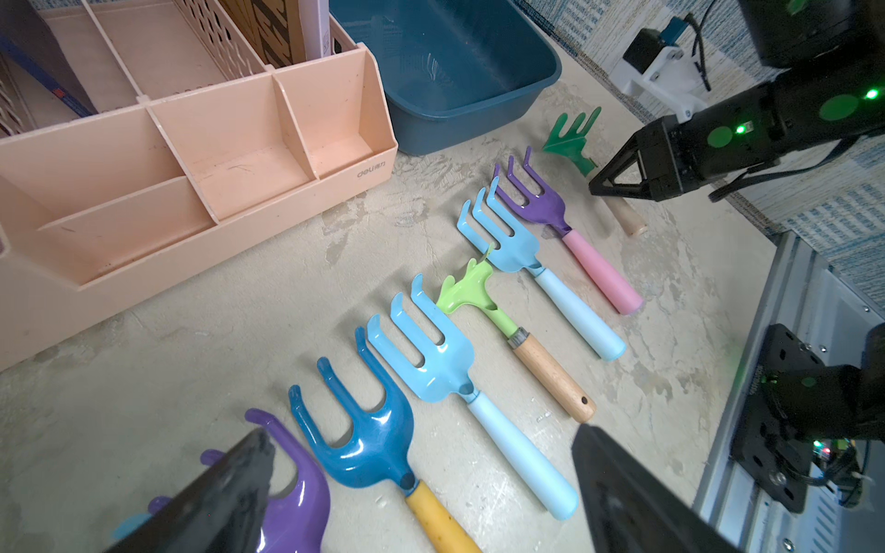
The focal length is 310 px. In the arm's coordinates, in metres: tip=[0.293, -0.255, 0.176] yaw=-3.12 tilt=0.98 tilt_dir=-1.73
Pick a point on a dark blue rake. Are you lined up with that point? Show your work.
Dark blue rake: pixel (363, 431)
Where the gripper would land if lowered vertically: (377, 443)
Gap right in the image ≈ -0.011 m
Gap up in the image ≈ 0.008 m
Image right, in the arm's axes = (cos(yaw), sin(yaw)) = (cos(-3.12), sin(-3.12)) = (-1.000, -0.022)
Image up, in the arm's axes = (-sin(yaw), cos(yaw)) = (0.022, -1.000)
Move = gap right × image right + gap up × image up = -0.011 × (-1.000, -0.022) + 0.008 × (0.022, -1.000) = (0.011, -0.008) m
Goal = tip + move = (0.293, -0.255) + (0.011, -0.008) = (0.304, -0.263) m
Length of the move = √(0.011² + (-0.008)²) = 0.014 m
Lined up (within 0.02 m)? 0.014 < 0.02, so yes
